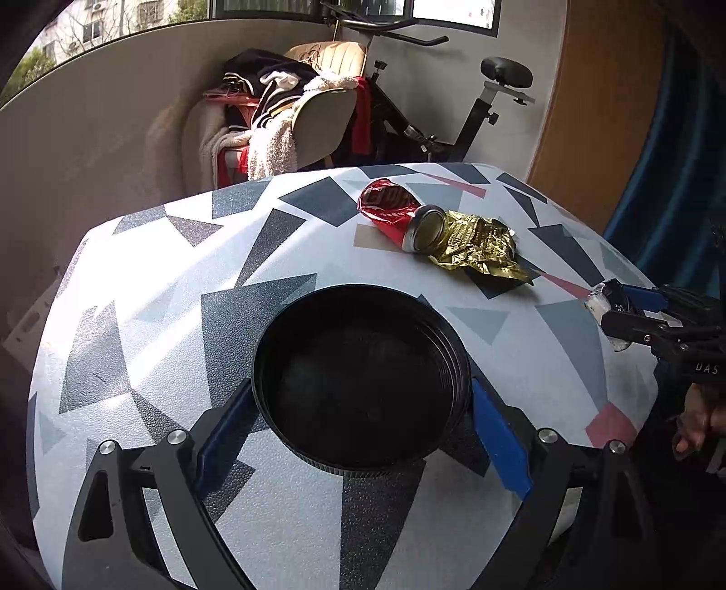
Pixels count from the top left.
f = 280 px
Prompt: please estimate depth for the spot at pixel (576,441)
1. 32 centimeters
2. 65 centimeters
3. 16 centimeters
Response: 3.

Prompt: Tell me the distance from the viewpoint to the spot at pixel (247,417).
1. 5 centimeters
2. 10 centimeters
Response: 2.

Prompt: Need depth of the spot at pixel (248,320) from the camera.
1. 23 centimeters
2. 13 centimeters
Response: 1.

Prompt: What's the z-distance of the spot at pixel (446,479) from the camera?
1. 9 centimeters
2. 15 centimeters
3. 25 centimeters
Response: 2.

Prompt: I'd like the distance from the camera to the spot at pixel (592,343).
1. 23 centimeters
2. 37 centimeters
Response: 1.

